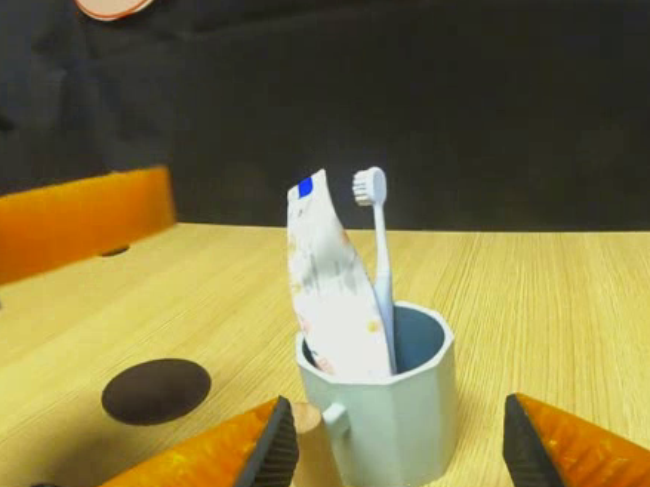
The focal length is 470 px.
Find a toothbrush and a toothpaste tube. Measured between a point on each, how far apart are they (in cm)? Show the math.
Toothbrush: at (369, 179), depth: about 24.7 cm
Toothpaste tube: at (336, 310), depth: about 21.4 cm
Difference in the image plane: about 7.1 cm
Depth difference = 24.7 - 21.4 = 3.3 cm
Total distance = sqrt(difference in the image plane^2 + depth difference^2) = sqrt(7.1^2 + 3.3^2) = 7.8 cm
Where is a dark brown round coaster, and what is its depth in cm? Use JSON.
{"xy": [153, 394], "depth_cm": 30.8}
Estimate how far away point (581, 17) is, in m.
0.41
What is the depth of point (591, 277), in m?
0.43
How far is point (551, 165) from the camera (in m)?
0.51
